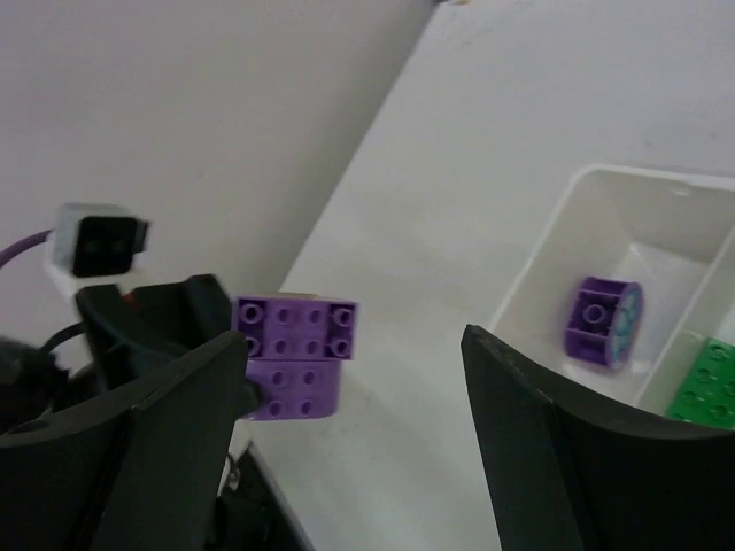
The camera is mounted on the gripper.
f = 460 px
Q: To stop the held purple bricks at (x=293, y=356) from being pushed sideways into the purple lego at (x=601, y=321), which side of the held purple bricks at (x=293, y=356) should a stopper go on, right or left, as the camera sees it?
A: right
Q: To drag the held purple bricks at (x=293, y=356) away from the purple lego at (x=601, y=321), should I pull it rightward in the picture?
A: no
